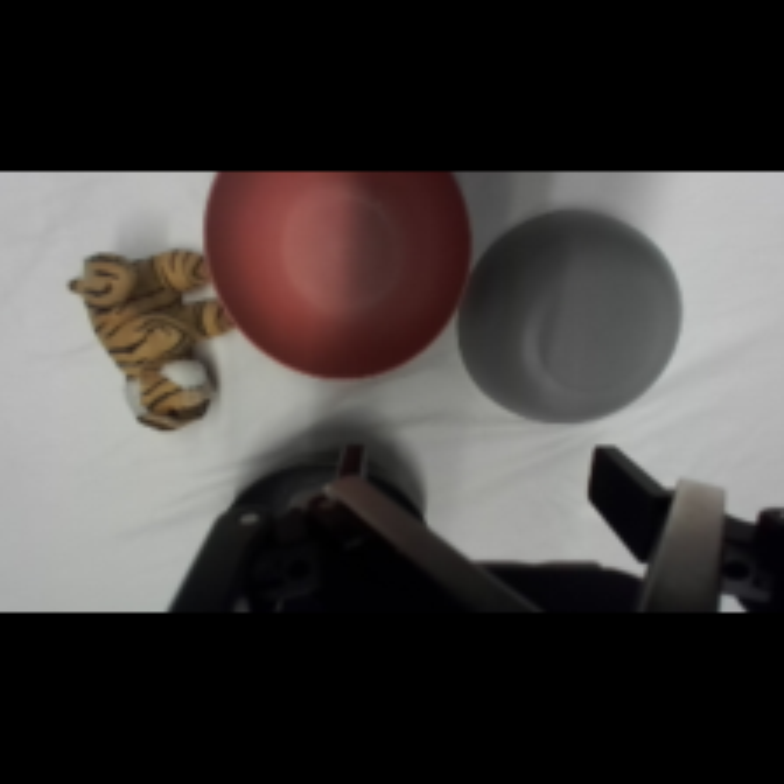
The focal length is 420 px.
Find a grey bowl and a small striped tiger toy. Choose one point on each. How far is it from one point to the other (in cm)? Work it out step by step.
Grey bowl: pixel (568, 316), depth ≈ 29.1 cm
Small striped tiger toy: pixel (148, 337), depth ≈ 28.5 cm
Offset in the image plane ≈ 28.6 cm
Depth offset = 29.1 − 28.5 = 0.6 cm
Distance = √(offset in the image plane² + depth offset²) = √(28.6² + 0.6²) = 28.6 cm
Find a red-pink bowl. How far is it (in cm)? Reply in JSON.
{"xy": [337, 264], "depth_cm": 33.1}
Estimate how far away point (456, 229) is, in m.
0.286
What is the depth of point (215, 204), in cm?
27.4
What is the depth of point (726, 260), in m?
0.349
